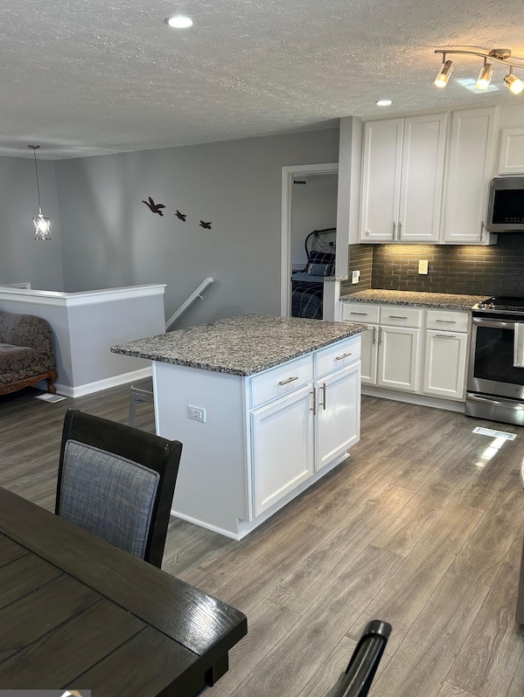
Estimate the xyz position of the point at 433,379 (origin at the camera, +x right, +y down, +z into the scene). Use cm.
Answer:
(142, 26, 455)

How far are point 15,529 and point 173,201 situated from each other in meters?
5.68

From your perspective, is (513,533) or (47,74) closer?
(513,533)

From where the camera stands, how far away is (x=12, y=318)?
521 centimetres

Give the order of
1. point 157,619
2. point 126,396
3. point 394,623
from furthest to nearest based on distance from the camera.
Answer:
point 126,396 → point 394,623 → point 157,619

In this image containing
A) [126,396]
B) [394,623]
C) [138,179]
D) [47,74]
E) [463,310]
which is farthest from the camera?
[138,179]

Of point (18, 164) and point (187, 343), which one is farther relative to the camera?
point (18, 164)

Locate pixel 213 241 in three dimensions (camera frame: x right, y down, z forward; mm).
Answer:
(-563, -1232, 6323)

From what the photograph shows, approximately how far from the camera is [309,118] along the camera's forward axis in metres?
4.75

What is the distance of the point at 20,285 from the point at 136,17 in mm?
5720

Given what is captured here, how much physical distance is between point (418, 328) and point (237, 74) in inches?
94.8

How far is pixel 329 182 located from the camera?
881 centimetres

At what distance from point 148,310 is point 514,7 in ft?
13.8

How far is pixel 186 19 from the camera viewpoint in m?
2.42

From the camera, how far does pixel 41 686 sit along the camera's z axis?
89 centimetres

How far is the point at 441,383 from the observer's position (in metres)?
4.52

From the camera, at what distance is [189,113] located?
447 centimetres

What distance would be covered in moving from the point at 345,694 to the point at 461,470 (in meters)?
3.09

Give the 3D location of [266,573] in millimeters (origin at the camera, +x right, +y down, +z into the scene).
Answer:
(20, 1014, 2462)

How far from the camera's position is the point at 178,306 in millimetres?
6802

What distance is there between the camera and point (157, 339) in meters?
3.06

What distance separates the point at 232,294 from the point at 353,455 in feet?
10.0
